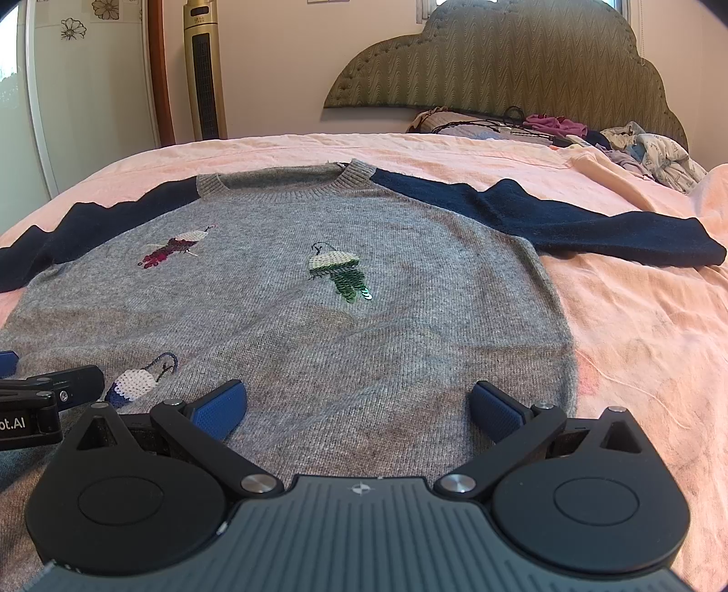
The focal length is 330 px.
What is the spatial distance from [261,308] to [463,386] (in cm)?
11.2

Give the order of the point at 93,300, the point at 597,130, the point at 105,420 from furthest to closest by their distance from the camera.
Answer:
the point at 597,130
the point at 93,300
the point at 105,420

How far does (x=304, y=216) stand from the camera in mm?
280

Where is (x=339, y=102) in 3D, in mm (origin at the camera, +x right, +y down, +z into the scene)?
(-75, -813, 1184)

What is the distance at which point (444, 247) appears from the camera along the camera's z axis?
235mm

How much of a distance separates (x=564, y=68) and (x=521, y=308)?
153.7 centimetres

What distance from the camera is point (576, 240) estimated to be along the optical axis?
23.2 centimetres

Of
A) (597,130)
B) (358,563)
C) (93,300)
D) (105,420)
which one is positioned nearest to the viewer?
(358,563)

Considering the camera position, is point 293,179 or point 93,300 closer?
point 93,300

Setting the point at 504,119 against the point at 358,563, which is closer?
the point at 358,563

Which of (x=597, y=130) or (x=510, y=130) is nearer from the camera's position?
(x=510, y=130)

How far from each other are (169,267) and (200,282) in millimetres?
41

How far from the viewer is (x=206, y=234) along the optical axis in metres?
0.259

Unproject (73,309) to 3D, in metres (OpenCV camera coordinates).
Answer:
(-0.198, 0.002, 0.175)

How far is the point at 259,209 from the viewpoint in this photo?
294 mm

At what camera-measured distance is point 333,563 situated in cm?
3.9

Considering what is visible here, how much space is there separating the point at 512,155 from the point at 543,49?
108.3cm

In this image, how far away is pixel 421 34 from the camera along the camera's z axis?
39.23 inches

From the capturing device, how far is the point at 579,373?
0.140 m

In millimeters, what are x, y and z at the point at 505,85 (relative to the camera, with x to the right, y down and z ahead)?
(608, -912, 1094)

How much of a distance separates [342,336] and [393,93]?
1.320 metres

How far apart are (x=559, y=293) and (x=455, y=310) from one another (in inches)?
2.98

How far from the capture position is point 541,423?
77 mm
